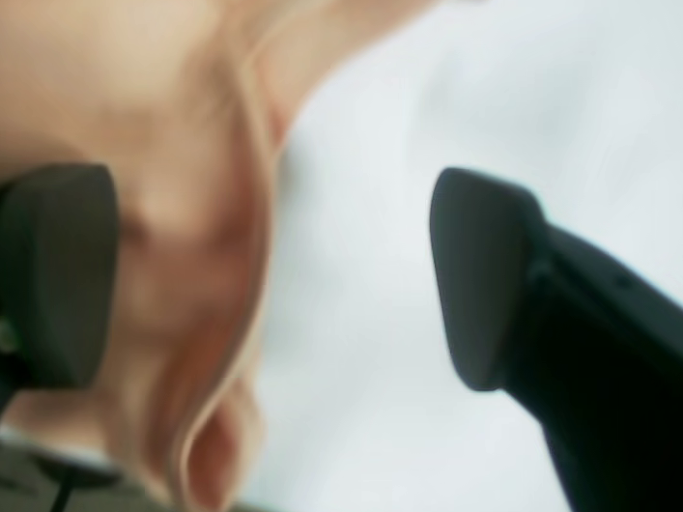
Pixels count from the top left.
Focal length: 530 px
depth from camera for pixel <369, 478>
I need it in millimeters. It's about 198 mm away.
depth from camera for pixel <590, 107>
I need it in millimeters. The depth is 182 mm.
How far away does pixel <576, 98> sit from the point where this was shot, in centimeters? Pixel <576, 98> sits about 18.0 cm away.
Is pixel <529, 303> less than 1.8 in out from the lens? no
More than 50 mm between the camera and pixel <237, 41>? yes
